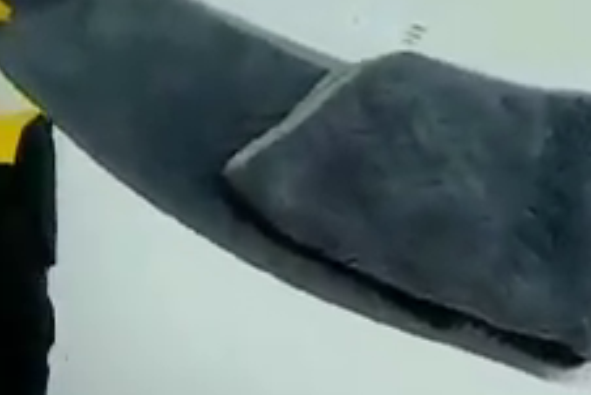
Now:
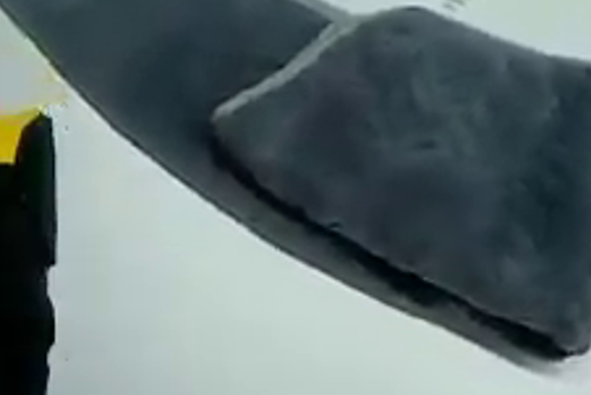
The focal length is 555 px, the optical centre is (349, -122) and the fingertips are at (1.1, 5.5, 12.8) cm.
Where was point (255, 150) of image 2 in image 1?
[271, 199]
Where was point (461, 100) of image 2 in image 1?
[460, 138]
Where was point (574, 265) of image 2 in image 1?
[580, 280]
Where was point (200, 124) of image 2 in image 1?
[213, 177]
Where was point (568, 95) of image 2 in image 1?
[561, 125]
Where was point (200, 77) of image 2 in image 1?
[206, 131]
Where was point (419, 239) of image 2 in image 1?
[434, 269]
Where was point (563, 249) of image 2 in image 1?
[569, 266]
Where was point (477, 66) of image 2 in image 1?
[473, 106]
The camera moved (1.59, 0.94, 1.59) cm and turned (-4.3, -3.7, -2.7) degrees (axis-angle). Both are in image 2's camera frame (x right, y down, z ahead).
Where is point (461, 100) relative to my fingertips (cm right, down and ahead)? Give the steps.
Match in image 1: (460, 138)
Lens distortion: too large to triangulate
Estimated depth ≈ 30.5 cm
Right of the camera ≈ 6.6 cm
Down from the camera ≈ 13.1 cm
Offset = (right, down, depth) - fingertips = (6.6, 13.1, 30.5) - (1.1, 5.5, 12.8) = (5.5, 7.6, 17.7) cm
Between the fingers? no
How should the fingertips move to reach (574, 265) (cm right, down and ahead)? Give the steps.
Match in image 1: (580, 280)
Lens distortion: too large to triangulate
Estimated depth ≈ 20.5 cm
Right of the camera ≈ 10.9 cm
Down from the camera ≈ 18.8 cm
Offset = (right, down, depth) - fingertips = (10.9, 18.8, 20.5) - (1.1, 5.5, 12.8) = (9.8, 13.3, 7.7) cm
Between the fingers? no
